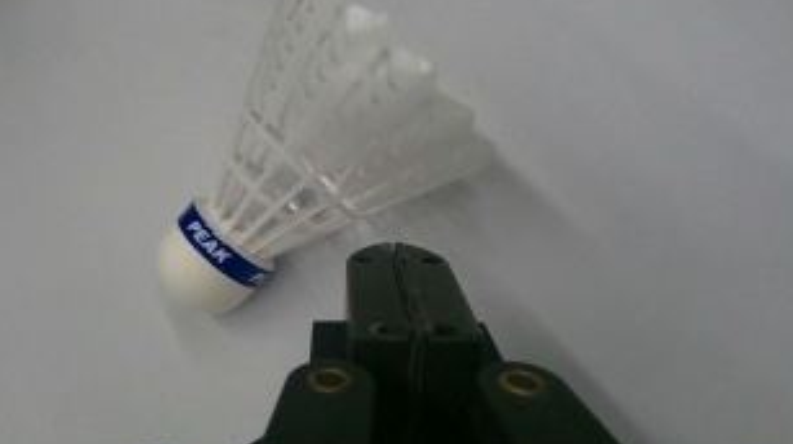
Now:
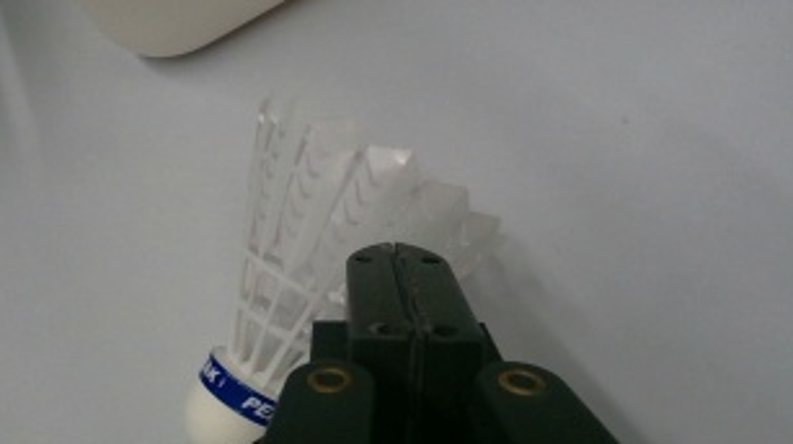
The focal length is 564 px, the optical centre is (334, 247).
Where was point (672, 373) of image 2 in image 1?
[555, 188]
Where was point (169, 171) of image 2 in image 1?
[119, 57]
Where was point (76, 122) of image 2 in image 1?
[32, 21]
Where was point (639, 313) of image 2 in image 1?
[530, 143]
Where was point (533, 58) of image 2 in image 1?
out of view
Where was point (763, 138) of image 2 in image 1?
out of view
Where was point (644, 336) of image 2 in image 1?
[533, 161]
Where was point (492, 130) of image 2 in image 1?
[412, 3]
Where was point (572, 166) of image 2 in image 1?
[481, 28]
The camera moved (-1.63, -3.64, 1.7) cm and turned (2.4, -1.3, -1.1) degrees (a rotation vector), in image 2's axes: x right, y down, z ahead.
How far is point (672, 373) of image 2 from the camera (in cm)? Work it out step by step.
Match in image 1: (555, 188)
Lens distortion: small
Corrected for the turn = (555, 188) rotated by (-2.4, 1.3, 1.1) degrees = (570, 216)
Disparity in y = 216 - 373 = -157 px
Pixels from centre = 216 - 247 = -31 px
Depth = (focal length * move down - pixels from centre * move ahead) / disparity = (564 * (-3.64) - (-31) * 1.7) / (-157) = (-2052.96 - (-52.7)) / (-157) = -2000.26 / (-157) = 12.7 cm
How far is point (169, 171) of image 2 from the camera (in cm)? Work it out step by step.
Match in image 1: (119, 57)
Lens distortion: small
Corrected for the turn = (119, 57) rotated by (-2.4, 1.3, 1.1) degrees = (140, 81)
Disparity in y = 81 - 171 = -90 px
Pixels from centre = 81 - 247 = -166 px
Depth = (focal length * move down - pixels from centre * move ahead) / disparity = (564 * (-3.64) - (-166) * 1.7) / (-90) = (-2052.96 - (-282.2)) / (-90) = -1770.76 / (-90) = 19.7 cm
